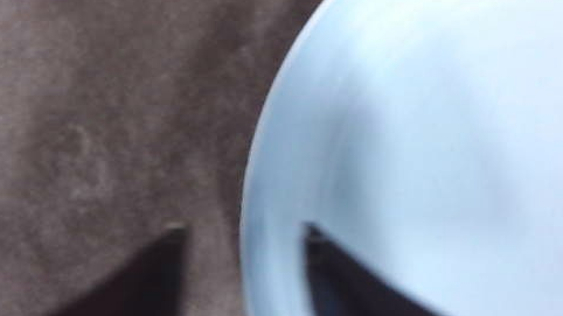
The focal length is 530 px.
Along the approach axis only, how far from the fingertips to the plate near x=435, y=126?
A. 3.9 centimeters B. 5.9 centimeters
A.
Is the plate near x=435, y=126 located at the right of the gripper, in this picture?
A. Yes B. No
A.
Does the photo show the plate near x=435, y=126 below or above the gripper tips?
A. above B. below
A.
